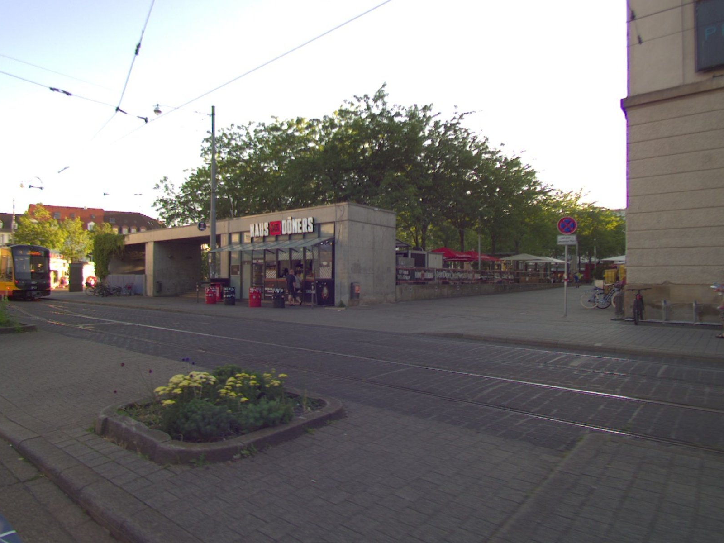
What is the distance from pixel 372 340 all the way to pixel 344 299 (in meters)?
10.4

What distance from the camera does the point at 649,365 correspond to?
300 inches

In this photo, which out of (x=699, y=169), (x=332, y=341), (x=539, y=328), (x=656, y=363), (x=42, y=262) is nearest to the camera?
(x=656, y=363)

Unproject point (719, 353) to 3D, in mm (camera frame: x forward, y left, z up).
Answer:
(8160, -6044, -1350)

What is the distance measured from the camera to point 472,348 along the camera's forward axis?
30.3 feet

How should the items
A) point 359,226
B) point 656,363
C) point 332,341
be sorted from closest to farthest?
point 656,363
point 332,341
point 359,226

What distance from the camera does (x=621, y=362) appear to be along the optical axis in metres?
7.90

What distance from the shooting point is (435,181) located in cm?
3251

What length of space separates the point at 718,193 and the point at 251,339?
13.7 metres

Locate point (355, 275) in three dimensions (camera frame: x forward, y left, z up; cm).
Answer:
(2104, 30, -18)

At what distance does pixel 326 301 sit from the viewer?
20609 millimetres

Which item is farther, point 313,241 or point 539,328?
point 313,241

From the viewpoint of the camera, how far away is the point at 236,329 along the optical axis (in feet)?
39.4

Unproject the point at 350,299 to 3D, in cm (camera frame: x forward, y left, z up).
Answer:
(2061, 58, -126)

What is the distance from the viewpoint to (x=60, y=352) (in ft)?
26.1

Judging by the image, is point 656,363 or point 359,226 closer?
point 656,363

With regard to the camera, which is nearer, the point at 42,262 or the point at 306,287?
the point at 306,287

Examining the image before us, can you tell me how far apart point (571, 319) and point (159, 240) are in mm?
26865

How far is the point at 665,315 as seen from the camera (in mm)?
13768

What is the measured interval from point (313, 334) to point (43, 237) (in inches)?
2252

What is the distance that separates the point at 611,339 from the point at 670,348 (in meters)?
1.52

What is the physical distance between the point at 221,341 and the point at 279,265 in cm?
1585

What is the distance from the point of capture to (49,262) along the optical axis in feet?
89.0
